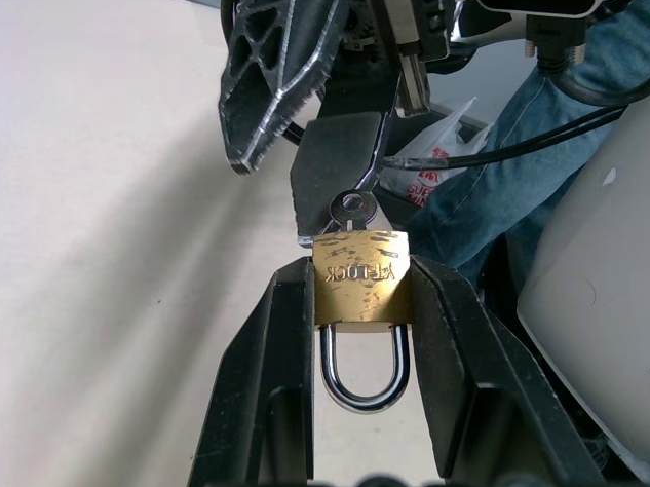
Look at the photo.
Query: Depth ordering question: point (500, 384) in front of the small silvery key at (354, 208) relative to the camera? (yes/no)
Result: Yes
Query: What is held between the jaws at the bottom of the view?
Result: A brass padlock
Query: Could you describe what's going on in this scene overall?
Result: Black gripper jaws hold a brass padlock with its shackle pointing down, while another black mechanism sits close to the key at the other end. The background has a pale surface, black cables, a plastic bag with red print and someone's blue jeans.
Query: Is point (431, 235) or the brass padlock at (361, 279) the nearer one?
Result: The brass padlock at (361, 279)
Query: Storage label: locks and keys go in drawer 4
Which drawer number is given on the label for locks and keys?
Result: Drawer 4
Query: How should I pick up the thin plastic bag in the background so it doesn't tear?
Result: Gently, without pulling hard
